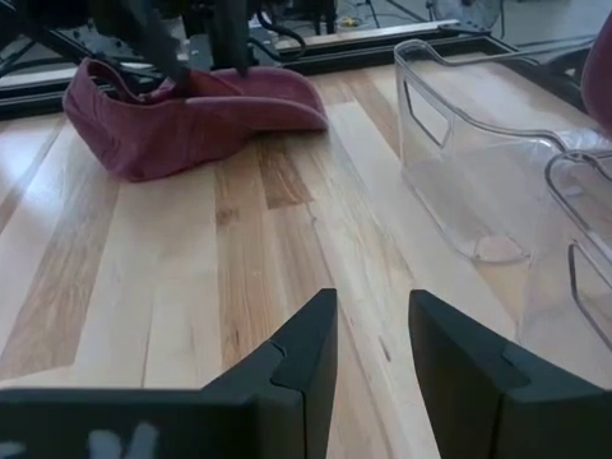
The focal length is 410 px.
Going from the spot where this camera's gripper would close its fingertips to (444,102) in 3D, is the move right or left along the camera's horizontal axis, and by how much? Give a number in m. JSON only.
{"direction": "right", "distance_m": 0.065}

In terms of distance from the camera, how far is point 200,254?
1.044 feet

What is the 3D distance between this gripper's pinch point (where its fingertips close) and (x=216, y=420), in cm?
7.6

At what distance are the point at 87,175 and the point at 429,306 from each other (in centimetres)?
41.9

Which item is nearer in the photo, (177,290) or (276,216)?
(177,290)

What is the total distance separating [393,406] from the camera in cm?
21.2

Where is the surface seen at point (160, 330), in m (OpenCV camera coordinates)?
(-0.091, 0.064, 0.267)

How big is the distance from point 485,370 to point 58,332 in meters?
0.286

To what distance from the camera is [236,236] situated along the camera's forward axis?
0.330 meters

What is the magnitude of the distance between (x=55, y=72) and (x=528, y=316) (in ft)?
2.297

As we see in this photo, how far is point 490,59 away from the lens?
0.563 metres

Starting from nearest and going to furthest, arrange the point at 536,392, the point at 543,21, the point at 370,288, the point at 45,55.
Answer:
1. the point at 536,392
2. the point at 370,288
3. the point at 45,55
4. the point at 543,21

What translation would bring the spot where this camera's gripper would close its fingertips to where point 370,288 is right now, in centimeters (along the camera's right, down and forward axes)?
(2.5, 2.1, 16.7)

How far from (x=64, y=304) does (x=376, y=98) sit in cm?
39.2

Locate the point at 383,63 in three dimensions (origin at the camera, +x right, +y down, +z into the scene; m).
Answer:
(0.112, -0.241, 0.592)

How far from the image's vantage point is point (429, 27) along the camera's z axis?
65.7 cm

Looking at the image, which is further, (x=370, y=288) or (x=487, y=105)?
(x=487, y=105)

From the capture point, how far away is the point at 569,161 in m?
0.184

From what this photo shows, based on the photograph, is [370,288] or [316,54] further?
[316,54]

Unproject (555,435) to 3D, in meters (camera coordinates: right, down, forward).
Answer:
(0.029, 0.024, 0.045)

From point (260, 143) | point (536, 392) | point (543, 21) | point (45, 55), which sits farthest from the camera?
point (543, 21)

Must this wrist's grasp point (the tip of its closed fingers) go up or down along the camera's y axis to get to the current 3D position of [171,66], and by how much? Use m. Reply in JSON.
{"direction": "up", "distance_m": 0.117}

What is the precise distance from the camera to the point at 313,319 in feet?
0.277

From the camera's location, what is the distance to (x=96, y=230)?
1.158ft

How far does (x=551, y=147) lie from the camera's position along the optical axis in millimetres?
200

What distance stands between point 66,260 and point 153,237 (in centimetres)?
6.4

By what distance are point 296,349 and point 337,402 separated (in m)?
0.164
